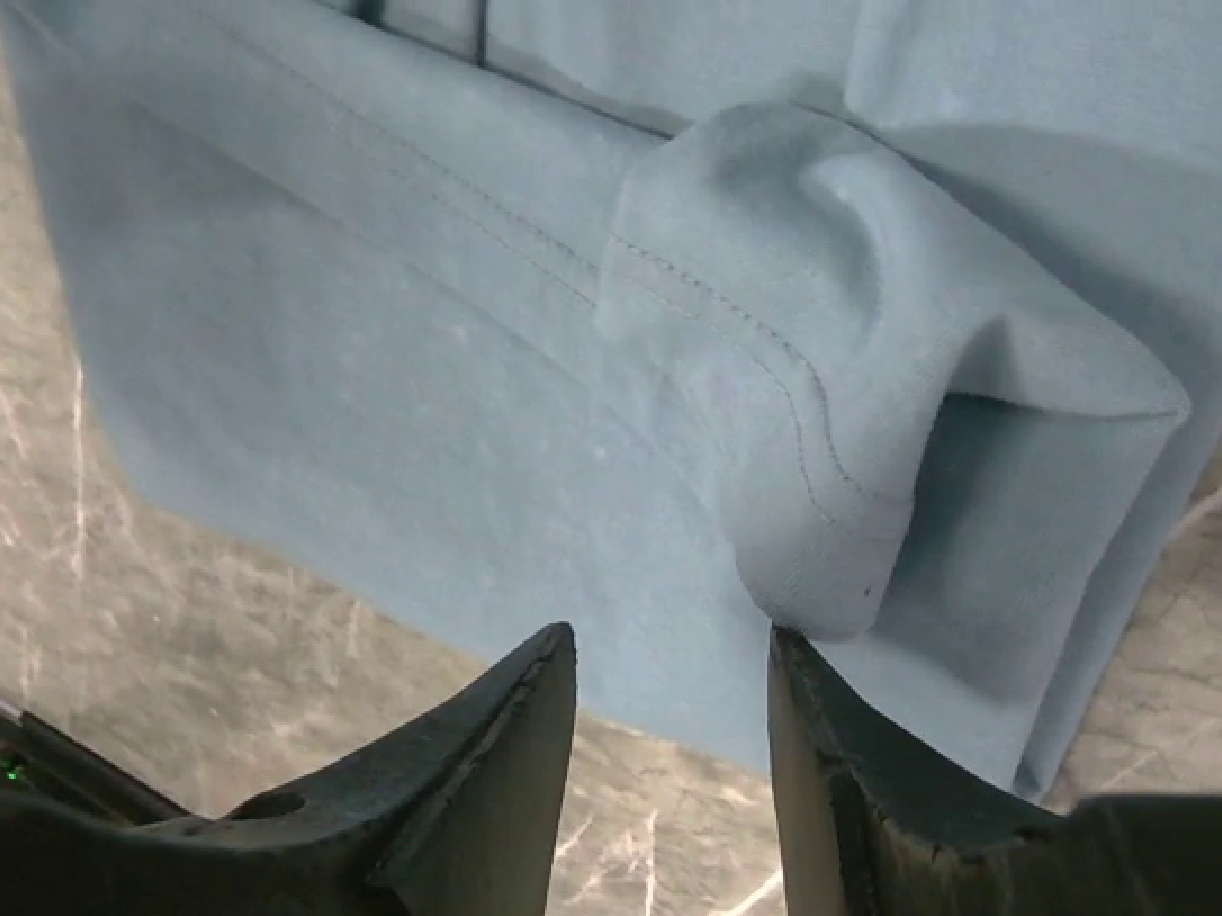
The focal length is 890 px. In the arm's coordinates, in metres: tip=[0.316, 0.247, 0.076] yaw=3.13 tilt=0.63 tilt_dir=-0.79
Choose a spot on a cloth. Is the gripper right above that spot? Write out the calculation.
Cloth: at (669, 327)
Going straight down, the gripper lands at: (805, 512)
Error right in the image ~ -0.017 m
Error up in the image ~ 0.046 m
Image right, in the arm's axes = (cos(yaw), sin(yaw)) = (cos(3.13), sin(3.13)) = (-1.000, 0.012)
Image up, in the arm's axes = (-sin(yaw), cos(yaw)) = (-0.012, -1.000)
Move = error right * image right + error up * image up = -0.017 * (-1.000, 0.012) + 0.046 * (-0.012, -1.000) = (0.016, -0.046) m
Goal = tip + move = (0.316, 0.247) + (0.016, -0.046) = (0.332, 0.201) m
Distance to move = sqrt(0.016**2 + (-0.046)**2) = 0.049 m
Lined up (within 0.02 m)? 0.049 >= 0.02, so no
